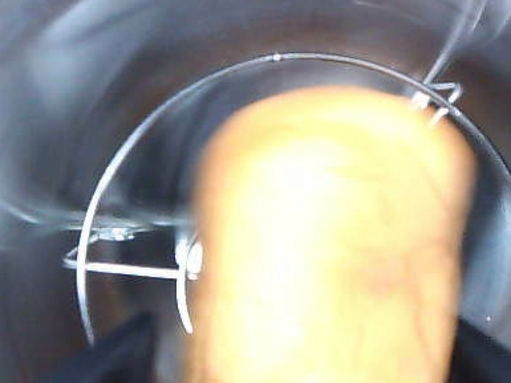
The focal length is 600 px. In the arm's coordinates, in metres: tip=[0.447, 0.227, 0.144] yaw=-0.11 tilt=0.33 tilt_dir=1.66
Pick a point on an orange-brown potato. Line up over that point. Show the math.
Orange-brown potato: at (323, 294)
Spot straight below the gripper: (298, 329)
Gap right in the picture ≈ 0.005 m
Gap up in the picture ≈ 0.014 m
Picture right, in the arm's axes = (cos(yaw), sin(yaw)) = (cos(-0.11), sin(-0.11)) = (0.994, -0.110)
Picture up, in the arm's axes = (-sin(yaw), cos(yaw)) = (0.110, 0.994)
Move = gap right × picture right + gap up × picture up = 0.005 × (0.994, -0.110) + 0.014 × (0.110, 0.994) = (0.007, 0.013) m
Target = tip + move = (0.447, 0.227) + (0.007, 0.013) = (0.454, 0.240) m
Length of the move = √(0.007² + 0.013²) = 0.015 m
Lined up before the move (within 0.02 m)? 0.015 < 0.02, so yes
